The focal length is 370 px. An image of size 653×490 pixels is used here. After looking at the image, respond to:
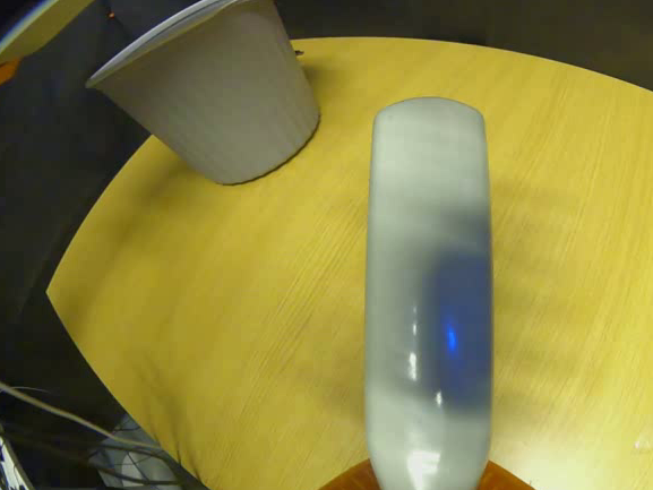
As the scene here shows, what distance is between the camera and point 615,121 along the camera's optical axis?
0.291m

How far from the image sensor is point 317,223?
1.167 feet

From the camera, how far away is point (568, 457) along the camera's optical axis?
0.579ft

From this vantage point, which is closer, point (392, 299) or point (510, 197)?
point (392, 299)

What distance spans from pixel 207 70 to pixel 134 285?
0.986ft

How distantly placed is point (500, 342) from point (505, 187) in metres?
0.161

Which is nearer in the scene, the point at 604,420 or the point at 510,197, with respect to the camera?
the point at 604,420

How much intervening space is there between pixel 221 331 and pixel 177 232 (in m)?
0.169

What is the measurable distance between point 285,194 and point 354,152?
0.089m

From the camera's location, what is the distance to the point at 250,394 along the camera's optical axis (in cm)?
29.9

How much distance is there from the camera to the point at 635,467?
0.146m

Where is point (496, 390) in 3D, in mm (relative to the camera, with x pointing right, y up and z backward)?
(122, -121, -224)

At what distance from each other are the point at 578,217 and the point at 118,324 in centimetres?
53.5

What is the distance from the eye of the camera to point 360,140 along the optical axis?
39.4cm

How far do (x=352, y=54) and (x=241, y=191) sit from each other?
0.302 meters

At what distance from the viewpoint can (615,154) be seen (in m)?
0.273

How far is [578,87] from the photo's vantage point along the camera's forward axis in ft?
1.084

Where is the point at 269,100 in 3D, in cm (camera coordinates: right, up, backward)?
(-6.7, 17.1, -35.1)

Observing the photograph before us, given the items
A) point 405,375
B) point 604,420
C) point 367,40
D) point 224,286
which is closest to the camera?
point 405,375

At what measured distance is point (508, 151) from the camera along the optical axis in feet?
1.040

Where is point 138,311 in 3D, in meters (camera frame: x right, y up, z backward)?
(-0.239, -0.079, -0.402)

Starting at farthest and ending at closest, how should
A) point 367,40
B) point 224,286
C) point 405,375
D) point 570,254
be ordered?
point 367,40 > point 224,286 > point 570,254 > point 405,375

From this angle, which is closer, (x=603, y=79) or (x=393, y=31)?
(x=603, y=79)
